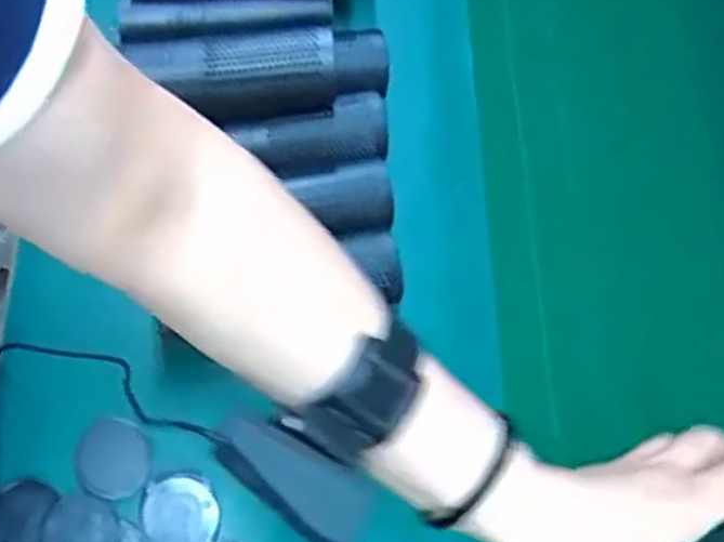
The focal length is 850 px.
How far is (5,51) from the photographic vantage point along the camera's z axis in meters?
0.236

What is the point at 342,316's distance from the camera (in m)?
0.363

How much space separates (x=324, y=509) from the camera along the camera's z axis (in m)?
0.355

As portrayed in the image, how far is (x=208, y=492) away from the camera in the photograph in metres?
0.539

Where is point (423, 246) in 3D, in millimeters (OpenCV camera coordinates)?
(65, -28, 971)

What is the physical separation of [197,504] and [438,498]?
21.1 centimetres

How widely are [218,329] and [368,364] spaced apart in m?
0.065

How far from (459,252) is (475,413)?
58.3 centimetres

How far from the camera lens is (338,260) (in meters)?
0.371

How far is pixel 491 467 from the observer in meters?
0.379

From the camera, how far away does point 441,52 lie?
88.4 centimetres

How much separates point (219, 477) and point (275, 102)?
260 mm

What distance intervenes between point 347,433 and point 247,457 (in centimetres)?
4.4

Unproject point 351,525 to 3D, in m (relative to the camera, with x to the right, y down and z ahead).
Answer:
(-0.006, 0.105, 0.356)

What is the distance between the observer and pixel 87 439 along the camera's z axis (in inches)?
21.24

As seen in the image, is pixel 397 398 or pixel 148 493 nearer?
pixel 397 398

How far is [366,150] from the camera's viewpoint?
2.023 ft

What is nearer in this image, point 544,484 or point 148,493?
point 544,484

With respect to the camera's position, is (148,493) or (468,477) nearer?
(468,477)

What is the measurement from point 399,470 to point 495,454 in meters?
0.041

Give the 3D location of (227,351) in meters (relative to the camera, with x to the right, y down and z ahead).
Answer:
(-0.059, 0.035, 0.366)
